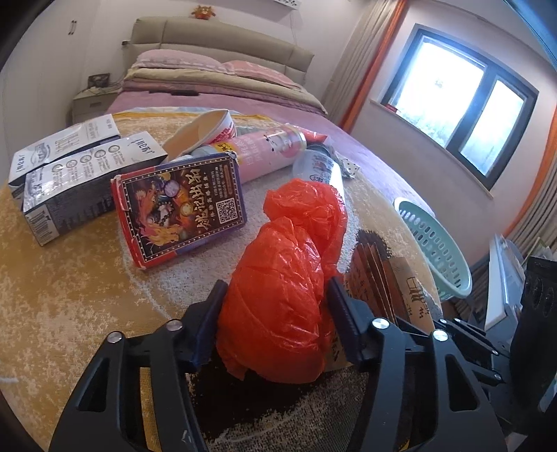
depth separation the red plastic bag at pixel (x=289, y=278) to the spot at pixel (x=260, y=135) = 115 mm
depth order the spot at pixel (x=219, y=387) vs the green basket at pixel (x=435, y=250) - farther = the green basket at pixel (x=435, y=250)
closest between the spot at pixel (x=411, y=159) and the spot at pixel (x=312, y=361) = the spot at pixel (x=312, y=361)
